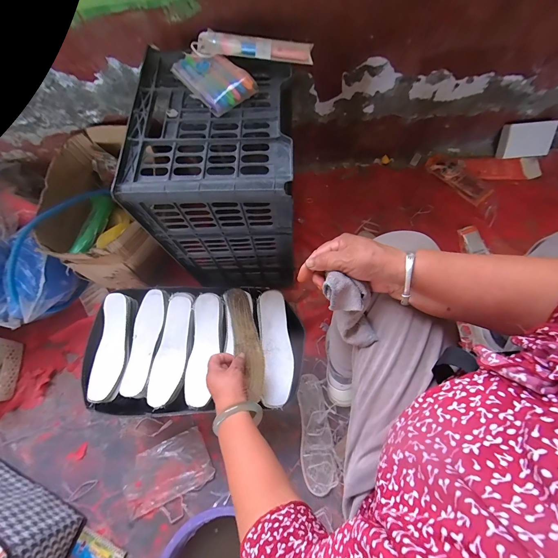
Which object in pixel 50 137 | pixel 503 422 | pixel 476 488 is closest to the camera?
pixel 476 488

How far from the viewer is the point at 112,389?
23.23 inches

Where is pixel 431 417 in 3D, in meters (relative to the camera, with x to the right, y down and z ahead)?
(0.123, 0.112, 0.222)

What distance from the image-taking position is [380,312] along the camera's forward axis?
37.2 cm

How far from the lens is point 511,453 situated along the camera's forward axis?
17.3 cm

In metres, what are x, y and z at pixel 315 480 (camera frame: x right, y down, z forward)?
(0.089, 0.484, 0.661)

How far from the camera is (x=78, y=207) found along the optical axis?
73.2 cm

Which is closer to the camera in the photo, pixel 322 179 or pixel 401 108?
pixel 401 108

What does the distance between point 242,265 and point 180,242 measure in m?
0.17

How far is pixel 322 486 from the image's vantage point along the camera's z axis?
0.65 meters

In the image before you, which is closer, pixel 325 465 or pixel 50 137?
pixel 325 465

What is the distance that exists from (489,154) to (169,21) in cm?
113.4

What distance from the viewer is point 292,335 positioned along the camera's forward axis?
0.62 meters

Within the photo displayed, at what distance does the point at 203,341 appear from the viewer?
609 millimetres

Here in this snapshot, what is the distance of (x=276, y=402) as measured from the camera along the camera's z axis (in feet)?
1.81

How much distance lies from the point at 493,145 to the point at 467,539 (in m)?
1.26

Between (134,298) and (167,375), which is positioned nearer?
(167,375)

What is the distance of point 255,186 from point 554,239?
462 mm

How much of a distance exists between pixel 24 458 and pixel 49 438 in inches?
2.71

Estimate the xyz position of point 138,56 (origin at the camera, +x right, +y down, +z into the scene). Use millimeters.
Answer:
(-321, -507, 627)

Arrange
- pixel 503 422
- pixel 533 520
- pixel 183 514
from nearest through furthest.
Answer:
pixel 533 520, pixel 503 422, pixel 183 514

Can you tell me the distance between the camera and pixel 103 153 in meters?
0.76

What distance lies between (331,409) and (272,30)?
0.91 metres
